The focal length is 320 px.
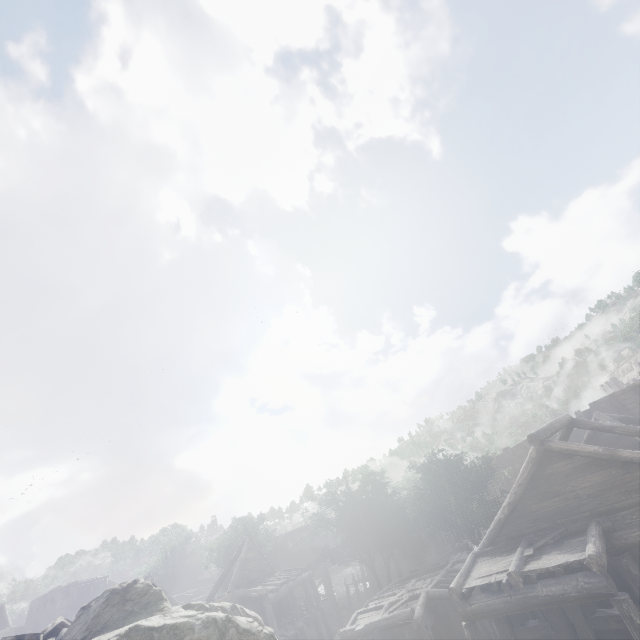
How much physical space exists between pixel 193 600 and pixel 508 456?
59.1m

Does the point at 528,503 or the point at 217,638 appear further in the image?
the point at 528,503

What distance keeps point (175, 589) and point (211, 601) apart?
41.4 meters

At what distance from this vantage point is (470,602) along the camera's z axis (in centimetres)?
1021

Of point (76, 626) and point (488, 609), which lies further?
point (488, 609)

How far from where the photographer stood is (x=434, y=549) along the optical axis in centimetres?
3709

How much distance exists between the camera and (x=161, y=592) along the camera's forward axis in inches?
205

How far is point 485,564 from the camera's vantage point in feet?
37.1

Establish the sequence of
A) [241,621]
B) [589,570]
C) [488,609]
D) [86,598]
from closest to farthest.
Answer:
1. [241,621]
2. [589,570]
3. [488,609]
4. [86,598]

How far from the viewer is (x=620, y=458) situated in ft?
32.3

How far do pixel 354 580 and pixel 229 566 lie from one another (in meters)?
22.1

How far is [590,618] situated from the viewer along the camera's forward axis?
9.57m

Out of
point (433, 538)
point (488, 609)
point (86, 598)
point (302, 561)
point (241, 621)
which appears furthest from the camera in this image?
point (86, 598)

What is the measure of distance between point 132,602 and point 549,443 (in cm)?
1244

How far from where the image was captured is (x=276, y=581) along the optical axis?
80.9 ft

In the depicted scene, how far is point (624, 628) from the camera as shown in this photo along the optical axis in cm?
905

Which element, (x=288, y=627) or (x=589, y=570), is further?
(x=288, y=627)

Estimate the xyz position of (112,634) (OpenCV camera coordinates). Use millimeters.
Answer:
(-2562, 3883, 3951)

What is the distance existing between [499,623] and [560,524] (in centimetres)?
407

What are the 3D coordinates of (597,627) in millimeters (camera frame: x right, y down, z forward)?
(8177, 9061, 9430)

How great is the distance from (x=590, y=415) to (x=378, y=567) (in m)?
29.4

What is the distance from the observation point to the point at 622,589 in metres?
9.34

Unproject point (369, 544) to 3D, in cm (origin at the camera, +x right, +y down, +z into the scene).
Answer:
(465, 2108, 3005)
